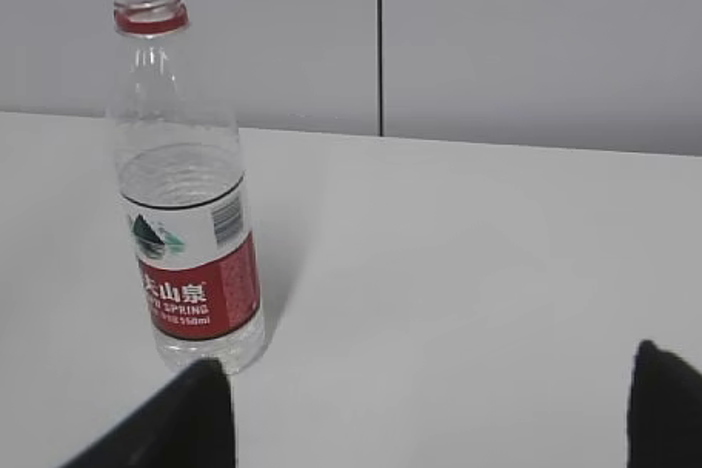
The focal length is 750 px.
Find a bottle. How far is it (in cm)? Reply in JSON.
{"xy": [185, 191], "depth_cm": 37.9}
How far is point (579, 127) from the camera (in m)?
0.720
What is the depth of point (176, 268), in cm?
39.8
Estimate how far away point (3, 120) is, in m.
0.711
